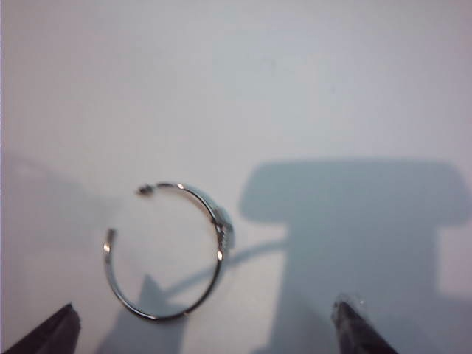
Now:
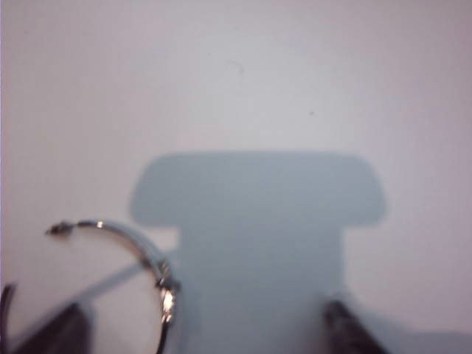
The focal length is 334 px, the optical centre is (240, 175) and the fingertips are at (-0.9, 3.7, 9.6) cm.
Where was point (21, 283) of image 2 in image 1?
[119, 229]
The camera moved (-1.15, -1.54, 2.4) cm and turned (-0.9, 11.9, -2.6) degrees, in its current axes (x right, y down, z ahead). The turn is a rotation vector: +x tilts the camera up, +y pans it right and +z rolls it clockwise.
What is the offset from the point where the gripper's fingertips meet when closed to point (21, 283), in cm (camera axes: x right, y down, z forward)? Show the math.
In image 1: (119, 229)
Lens distortion: small
Corrected for the turn = (119, 229) rotated by (0.9, -11.9, 2.6) degrees = (31, 221)
Parallax in y = 221 - 283 = -62 px
Pixels from centre = 221 - 175 = 46 px
Depth = (focal length * move down - pixels from centre * move ahead) / parallax = (334 * (-1.54) - 46 * 2.4) / (-62) = (-514.36 - 110.4) / (-62) = -624.76 / (-62) = 10.1 cm
Right of the camera = (x - centre x) * depth / focal length = (21 - 240) * 10.1 / 334 = -6.6 cm
Down from the camera = (y - centre y) * depth / focal length = (283 - 175) * 10.1 / 334 = 3.3 cm
From the fingertips = (right, down, depth) - fingertips = (-6.6, 3.3, 10.1) - (-0.9, 3.7, 9.6) = (-5.7, -0.4, 0.5) cm
Is that point where the fingertips would close? no
